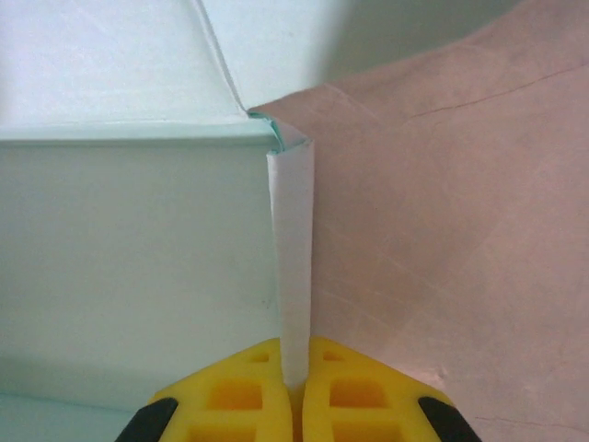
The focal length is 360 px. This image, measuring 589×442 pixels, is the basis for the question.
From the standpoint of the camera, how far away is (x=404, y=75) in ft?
0.312

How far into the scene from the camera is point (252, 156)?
0.357ft

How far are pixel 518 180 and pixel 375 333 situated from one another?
0.058 meters

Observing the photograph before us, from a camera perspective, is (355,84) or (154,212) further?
(154,212)

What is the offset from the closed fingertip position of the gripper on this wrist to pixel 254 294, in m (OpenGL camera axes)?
(-0.013, 0.012, -0.025)

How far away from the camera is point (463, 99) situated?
0.092m

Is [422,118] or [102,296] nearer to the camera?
[422,118]

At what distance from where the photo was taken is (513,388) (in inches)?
4.03

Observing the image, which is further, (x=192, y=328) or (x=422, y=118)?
(x=192, y=328)

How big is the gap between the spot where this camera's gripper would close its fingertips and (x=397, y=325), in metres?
0.034

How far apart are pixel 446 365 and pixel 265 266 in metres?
0.062

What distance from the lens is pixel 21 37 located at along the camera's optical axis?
0.403 ft

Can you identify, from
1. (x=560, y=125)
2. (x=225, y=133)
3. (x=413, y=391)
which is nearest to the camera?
(x=413, y=391)

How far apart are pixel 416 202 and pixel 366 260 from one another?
2.2cm

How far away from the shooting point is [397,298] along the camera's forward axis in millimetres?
107

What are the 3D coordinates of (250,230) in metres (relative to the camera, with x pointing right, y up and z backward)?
(-0.012, -0.003, -0.113)

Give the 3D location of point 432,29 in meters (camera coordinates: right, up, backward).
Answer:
(0.036, 0.049, -0.091)

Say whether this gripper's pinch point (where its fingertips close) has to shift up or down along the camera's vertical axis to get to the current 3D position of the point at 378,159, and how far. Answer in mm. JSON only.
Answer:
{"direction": "up", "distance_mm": 52}

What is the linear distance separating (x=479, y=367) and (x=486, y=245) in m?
0.037

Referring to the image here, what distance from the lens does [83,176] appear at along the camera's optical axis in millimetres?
126

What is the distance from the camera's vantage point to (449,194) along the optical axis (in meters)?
0.097

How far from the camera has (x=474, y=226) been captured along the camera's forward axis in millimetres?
97

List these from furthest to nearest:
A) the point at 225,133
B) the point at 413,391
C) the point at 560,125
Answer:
the point at 225,133, the point at 560,125, the point at 413,391

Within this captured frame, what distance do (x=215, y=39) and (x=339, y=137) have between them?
0.155 ft

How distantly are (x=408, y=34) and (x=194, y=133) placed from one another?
0.067 m

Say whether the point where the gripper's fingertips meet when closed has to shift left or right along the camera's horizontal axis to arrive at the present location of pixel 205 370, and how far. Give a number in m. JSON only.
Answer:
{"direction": "left", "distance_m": 0.019}

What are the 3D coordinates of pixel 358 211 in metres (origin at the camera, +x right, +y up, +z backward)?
(0.020, 0.003, -0.105)
